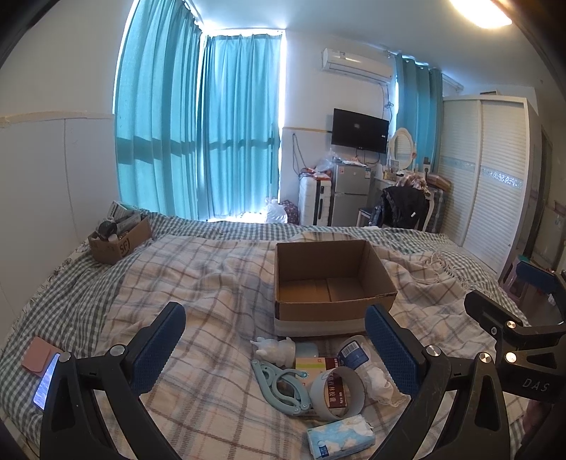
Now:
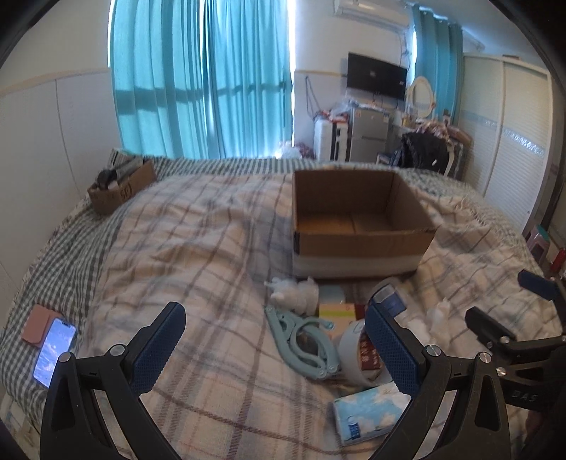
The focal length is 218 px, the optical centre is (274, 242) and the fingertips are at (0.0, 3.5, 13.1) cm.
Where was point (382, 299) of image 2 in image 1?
[349, 352]
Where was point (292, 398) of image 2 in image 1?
[273, 428]
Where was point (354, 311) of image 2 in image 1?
[325, 363]
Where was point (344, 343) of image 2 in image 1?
[315, 388]
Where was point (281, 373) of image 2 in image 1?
[264, 409]
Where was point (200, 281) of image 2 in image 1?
[198, 339]
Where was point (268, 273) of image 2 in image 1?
[253, 333]
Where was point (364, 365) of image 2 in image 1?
[332, 404]
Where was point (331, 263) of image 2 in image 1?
[306, 325]
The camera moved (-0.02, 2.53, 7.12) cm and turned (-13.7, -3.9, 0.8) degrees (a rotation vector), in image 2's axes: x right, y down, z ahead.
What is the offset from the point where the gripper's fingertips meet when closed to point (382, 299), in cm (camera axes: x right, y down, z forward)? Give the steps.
Same point in image 1: (349, 352)
Lens distortion: too large to triangulate
Depth: about 25.7 cm
Right of the camera: about 14.4 cm
Down from the camera: about 7.5 cm
Offset = (right, down, depth) - fingertips = (14.4, 7.5, 25.7) - (0.0, 3.5, 13.1) = (14.4, 4.0, 12.6) cm
Would the fingertips close on that exact spot? no
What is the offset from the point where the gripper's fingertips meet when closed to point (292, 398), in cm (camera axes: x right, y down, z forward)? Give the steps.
Same point in image 1: (273, 428)
Lens distortion: too large to triangulate
Depth: about 15.6 cm
Right of the camera: about 1.6 cm
Down from the camera: about 13.8 cm
Offset = (right, down, depth) - fingertips = (1.6, 13.8, 15.6) - (0.0, 3.5, 13.1) = (1.6, 10.3, 2.5) cm
Would the fingertips close on that exact spot? no
